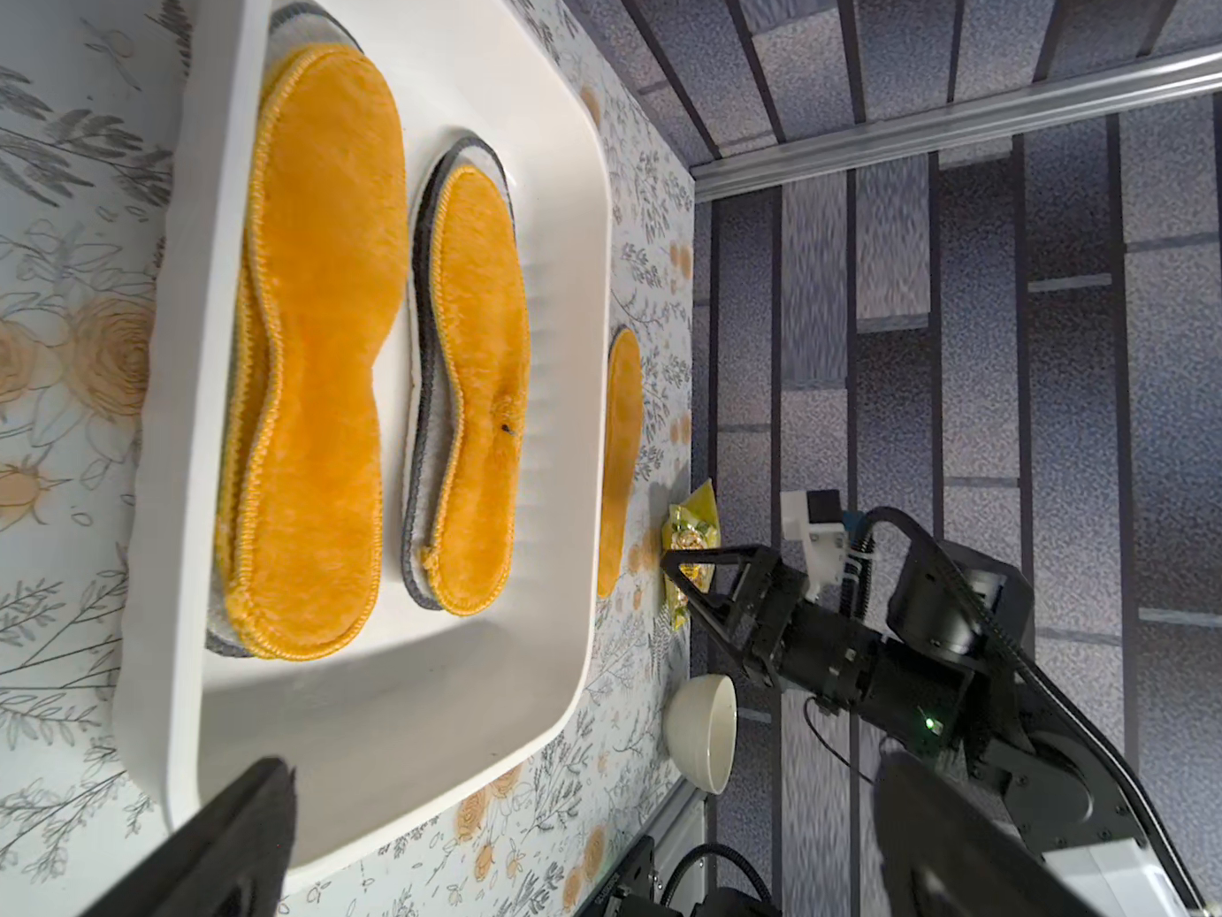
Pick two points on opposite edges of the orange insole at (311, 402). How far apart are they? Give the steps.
Real size ≈ 23.5 cm
Opposite edges: (288, 659), (344, 46)
Size in pixels = √((344 − 288)² + (659 − 46)²) = 616 px
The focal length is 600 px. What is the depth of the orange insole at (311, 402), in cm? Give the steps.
Distance = focal length × real size / size in pixels = 600 × 23.5 / 616 = 22.9 cm
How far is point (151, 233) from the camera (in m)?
0.219
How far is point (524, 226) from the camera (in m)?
0.404
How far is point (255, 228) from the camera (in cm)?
21.4
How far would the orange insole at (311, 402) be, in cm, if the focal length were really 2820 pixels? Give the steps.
Distance = focal length × real size / size in pixels = 2820 × 23.5 / 616 = 107.6 cm
